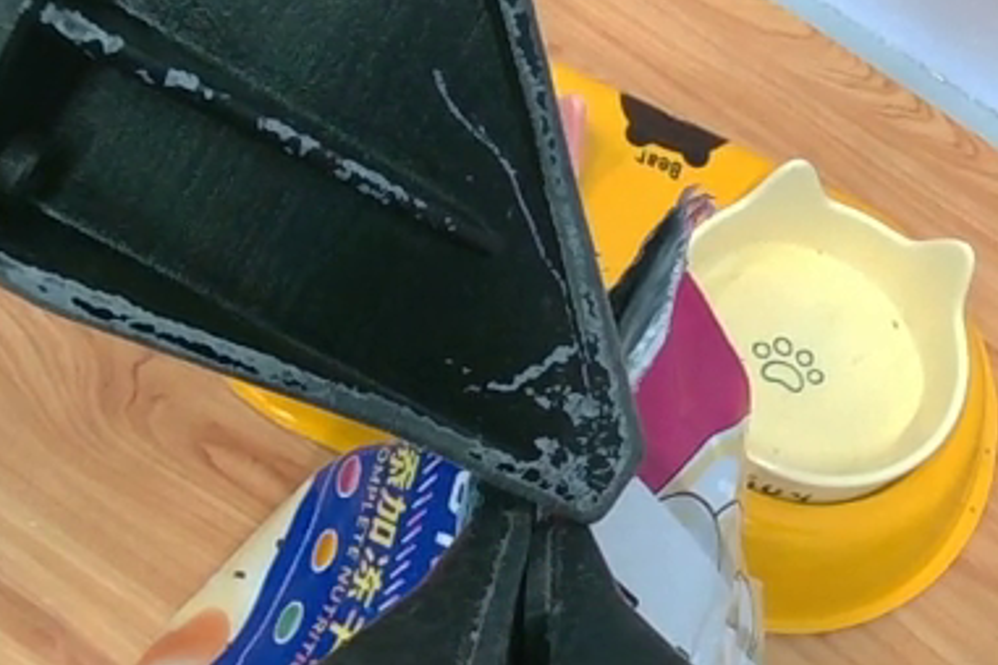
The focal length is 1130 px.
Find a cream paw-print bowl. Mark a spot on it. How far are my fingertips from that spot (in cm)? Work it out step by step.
Where the fingertips would meet: pixel (533, 528), depth ≈ 14.9 cm
Cream paw-print bowl: pixel (839, 294), depth ≈ 48.2 cm
Ahead = object depth - fingertip depth = 48.2 - 14.9 = 33.3 cm
Right of the fingertips ≈ 11.8 cm
Down from the fingertips ≈ -6.0 cm
Total distance = sqrt(ahead^2 + right^2 + down^2) = sqrt(33.3^2 + 11.8^2 + (-6.0)^2) = 35.8 cm
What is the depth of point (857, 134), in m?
0.55
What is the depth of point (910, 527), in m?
0.45
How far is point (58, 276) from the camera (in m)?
0.11
